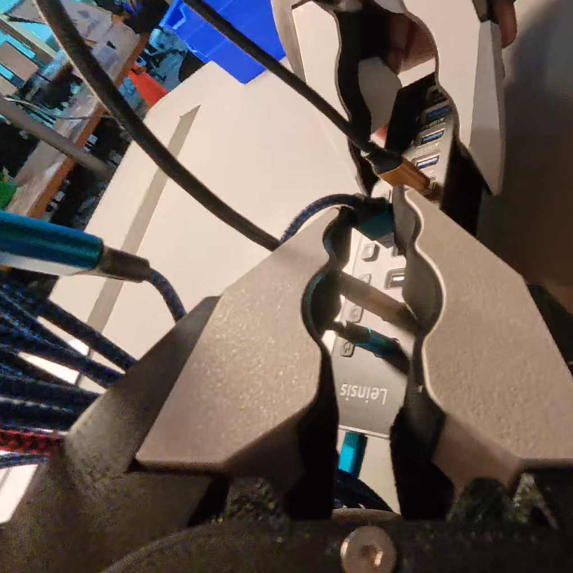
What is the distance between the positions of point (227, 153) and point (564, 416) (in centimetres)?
44.9

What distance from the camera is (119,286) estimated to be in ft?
1.61

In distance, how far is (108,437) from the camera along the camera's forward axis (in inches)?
2.97

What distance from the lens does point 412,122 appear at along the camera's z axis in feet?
0.66

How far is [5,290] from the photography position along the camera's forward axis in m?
0.10

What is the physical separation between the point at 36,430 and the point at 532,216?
189 mm

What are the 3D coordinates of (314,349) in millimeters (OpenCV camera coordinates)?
(6, 11, 83)

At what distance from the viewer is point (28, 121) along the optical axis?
690 millimetres

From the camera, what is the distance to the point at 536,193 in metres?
0.19

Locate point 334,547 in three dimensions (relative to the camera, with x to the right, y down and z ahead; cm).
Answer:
(0.6, 2.9, 5.4)

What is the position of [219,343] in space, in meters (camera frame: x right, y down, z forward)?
(-0.011, 0.010, 0.088)

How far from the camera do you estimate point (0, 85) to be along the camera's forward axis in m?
4.92

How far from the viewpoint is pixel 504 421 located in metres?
0.07

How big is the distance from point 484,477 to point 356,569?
2.3cm

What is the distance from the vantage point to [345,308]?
0.18 metres
